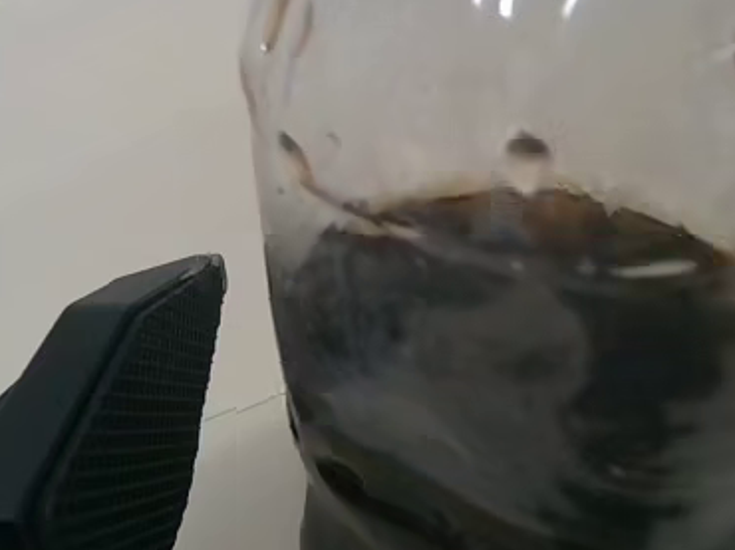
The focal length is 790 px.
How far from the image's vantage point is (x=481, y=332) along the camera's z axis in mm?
75

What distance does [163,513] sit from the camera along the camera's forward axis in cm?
8.2

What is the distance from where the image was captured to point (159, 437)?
8.2 cm

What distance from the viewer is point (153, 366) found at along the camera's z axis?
8.1 centimetres

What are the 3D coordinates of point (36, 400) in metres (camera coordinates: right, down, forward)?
(-0.027, 0.010, 0.069)

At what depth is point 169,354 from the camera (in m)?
0.086

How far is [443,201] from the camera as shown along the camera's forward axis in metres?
0.082

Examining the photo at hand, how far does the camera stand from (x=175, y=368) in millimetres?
87

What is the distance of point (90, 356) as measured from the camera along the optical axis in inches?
2.87

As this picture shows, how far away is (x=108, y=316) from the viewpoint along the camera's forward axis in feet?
0.257
